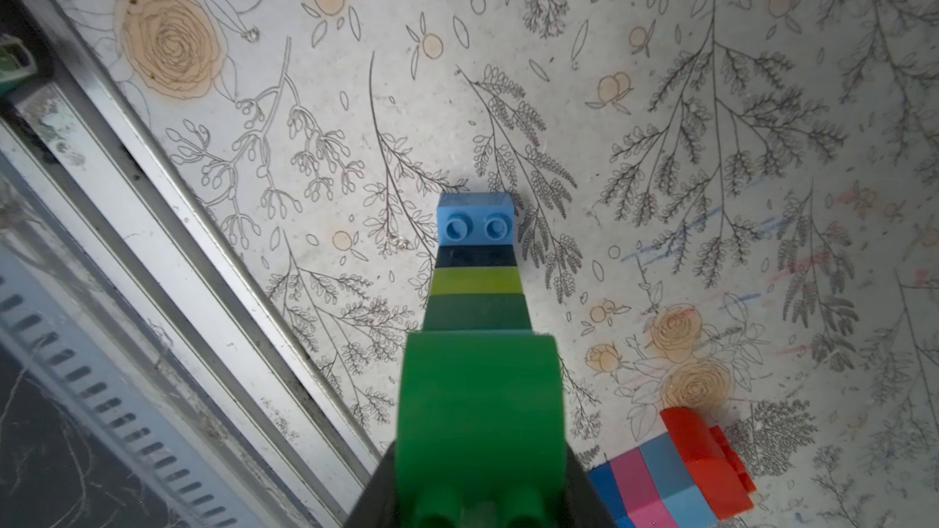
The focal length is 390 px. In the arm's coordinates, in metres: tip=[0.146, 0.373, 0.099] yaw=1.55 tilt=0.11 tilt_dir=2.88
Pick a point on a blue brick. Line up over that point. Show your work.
Blue brick: pixel (676, 489)
Where the gripper would land: (474, 273)
Error right in the picture ~ 0.104 m
Error up in the picture ~ -0.101 m
Picture right, in the arm's axes = (cos(yaw), sin(yaw)) = (cos(1.55), sin(1.55)) = (0.021, 1.000)
Picture up, in the arm's axes = (-sin(yaw), cos(yaw)) = (-1.000, 0.021)
Move = error right * picture right + error up * picture up = 0.104 * (0.021, 1.000) + (-0.101) * (-1.000, 0.021) = (0.103, 0.102) m
Target = tip + move = (0.146, 0.373) + (0.103, 0.102) = (0.249, 0.475) m
Distance to move = sqrt(0.103**2 + 0.102**2) = 0.145 m
Lined up before moving (within 0.02 m)? 0.145 >= 0.02, so no
